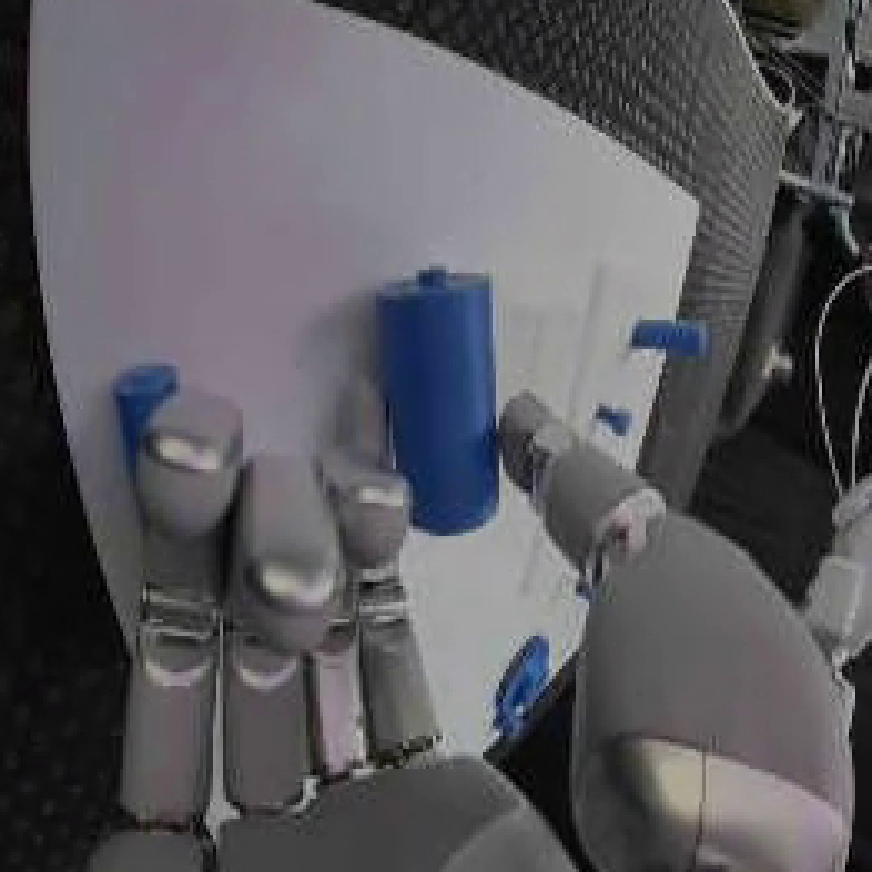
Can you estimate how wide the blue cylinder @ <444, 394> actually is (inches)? 1.3 in
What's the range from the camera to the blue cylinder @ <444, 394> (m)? 0.123 m
